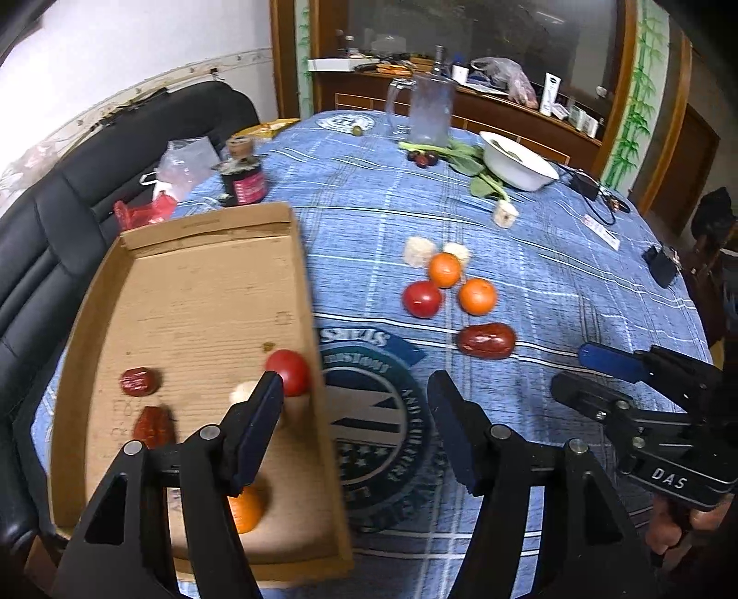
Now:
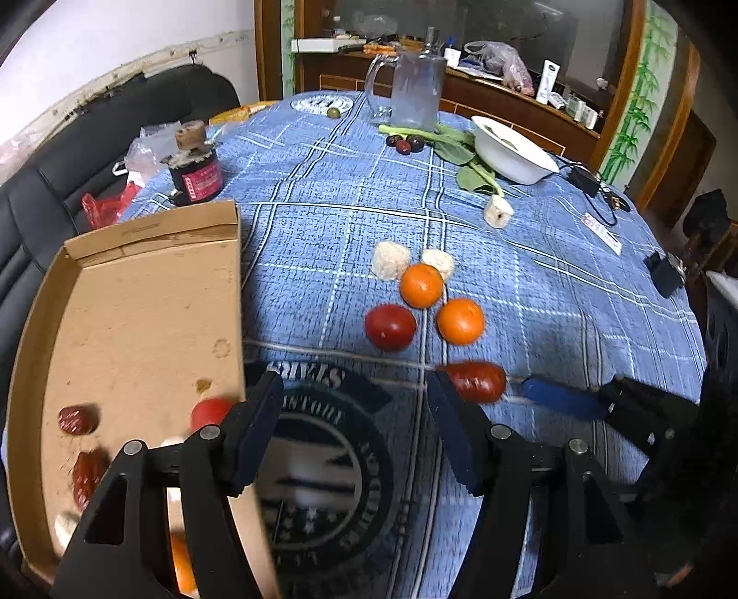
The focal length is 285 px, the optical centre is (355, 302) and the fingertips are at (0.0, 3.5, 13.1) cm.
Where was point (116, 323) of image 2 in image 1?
[177, 302]
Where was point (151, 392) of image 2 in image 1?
[216, 356]
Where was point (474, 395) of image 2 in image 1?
[492, 348]
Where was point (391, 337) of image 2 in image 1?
[422, 309]
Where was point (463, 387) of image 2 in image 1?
[482, 341]
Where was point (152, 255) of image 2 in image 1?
[209, 247]
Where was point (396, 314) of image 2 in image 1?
[426, 291]
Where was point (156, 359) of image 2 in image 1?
[219, 329]
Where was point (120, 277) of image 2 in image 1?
[178, 265]
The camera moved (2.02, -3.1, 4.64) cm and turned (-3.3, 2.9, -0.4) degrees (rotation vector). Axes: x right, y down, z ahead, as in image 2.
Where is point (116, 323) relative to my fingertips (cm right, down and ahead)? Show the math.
Same point in image 1: (177, 302)
Lens distortion: too large to triangulate
Estimated depth ≈ 16.7 cm
Right of the camera ≈ -19.0 cm
Down from the camera ≈ 1.7 cm
Offset = (right, down, depth) − fingertips = (-19.0, 1.7, 16.7) − (0.0, 3.5, 13.1) = (-19.0, -1.8, 3.6) cm
Would closing now pinch that exact spot? no
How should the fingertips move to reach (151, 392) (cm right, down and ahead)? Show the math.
Same point in image 1: (216, 356)
Lens distortion: too large to triangulate
Estimated depth ≈ 14.4 cm
Right of the camera ≈ -13.4 cm
Down from the camera ≈ 5.9 cm
Offset = (right, down, depth) − fingertips = (-13.4, 5.9, 14.4) − (0.0, 3.5, 13.1) = (-13.4, 2.4, 1.3) cm
Would closing now pinch that exact spot? no
